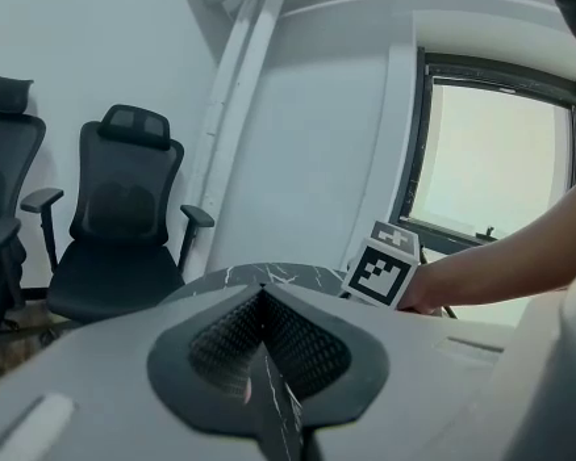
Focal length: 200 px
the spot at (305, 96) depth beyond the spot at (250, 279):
0.272 m
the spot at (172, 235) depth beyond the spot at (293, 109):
0.228 m
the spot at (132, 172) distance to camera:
0.751 m
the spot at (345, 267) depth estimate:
0.744 m
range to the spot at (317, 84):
0.737 m
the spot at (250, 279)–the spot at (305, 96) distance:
0.800 m
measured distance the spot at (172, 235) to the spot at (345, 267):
0.923 m
